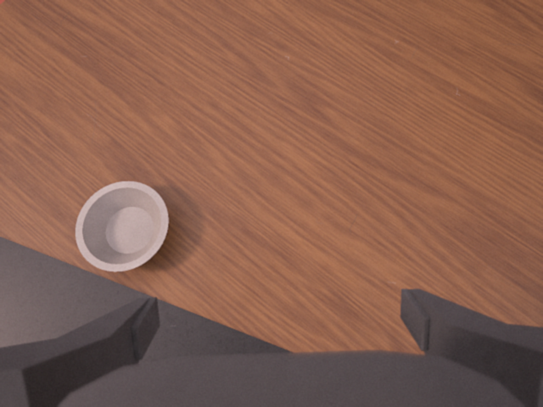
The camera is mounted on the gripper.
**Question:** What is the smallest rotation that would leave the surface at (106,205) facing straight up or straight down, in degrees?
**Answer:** 54°

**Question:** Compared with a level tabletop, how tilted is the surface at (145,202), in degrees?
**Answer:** 53°

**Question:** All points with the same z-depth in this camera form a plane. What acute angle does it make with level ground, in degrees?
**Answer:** 18°

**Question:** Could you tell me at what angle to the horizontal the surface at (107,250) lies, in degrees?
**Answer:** 51°

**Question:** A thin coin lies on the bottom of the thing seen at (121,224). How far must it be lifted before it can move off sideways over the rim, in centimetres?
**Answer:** 1.2 centimetres

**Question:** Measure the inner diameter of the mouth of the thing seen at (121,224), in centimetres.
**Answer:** 4.9 centimetres

